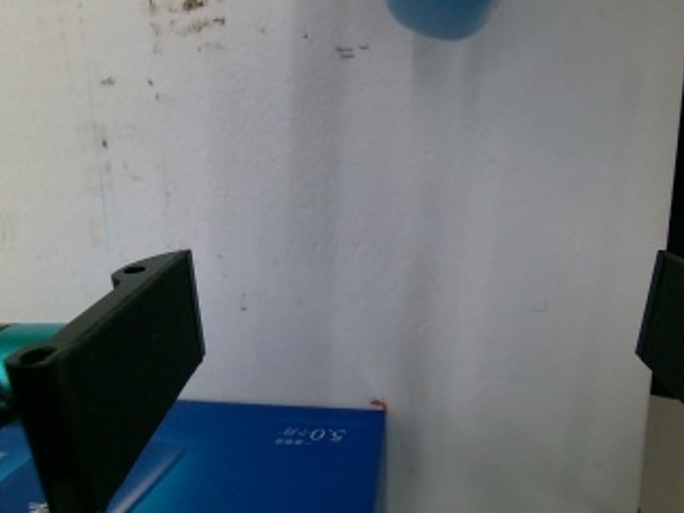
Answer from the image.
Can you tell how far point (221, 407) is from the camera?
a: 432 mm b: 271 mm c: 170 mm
b
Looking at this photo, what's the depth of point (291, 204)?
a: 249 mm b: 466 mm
a
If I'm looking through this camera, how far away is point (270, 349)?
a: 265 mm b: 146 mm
a
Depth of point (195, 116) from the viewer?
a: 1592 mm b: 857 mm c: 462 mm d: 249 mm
d
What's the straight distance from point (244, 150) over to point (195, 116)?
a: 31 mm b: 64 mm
a
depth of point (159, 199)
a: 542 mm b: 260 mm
b
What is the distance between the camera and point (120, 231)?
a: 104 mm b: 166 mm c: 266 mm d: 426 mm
c
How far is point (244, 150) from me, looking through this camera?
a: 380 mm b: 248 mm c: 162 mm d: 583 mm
b
